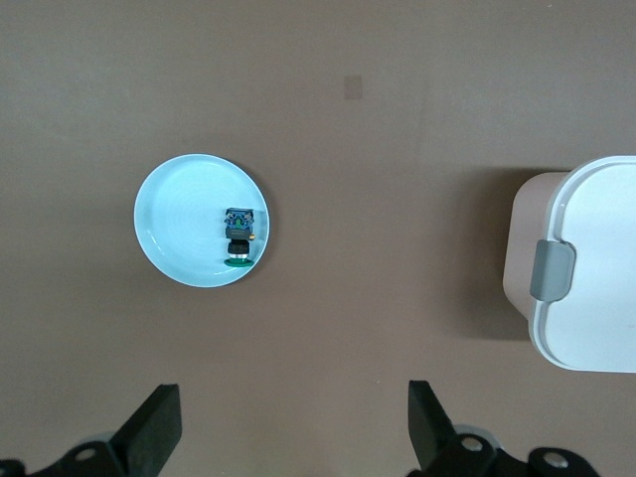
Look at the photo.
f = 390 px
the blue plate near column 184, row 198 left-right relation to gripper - Left
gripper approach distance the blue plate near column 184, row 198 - 379 millimeters
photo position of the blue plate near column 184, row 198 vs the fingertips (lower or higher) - Higher
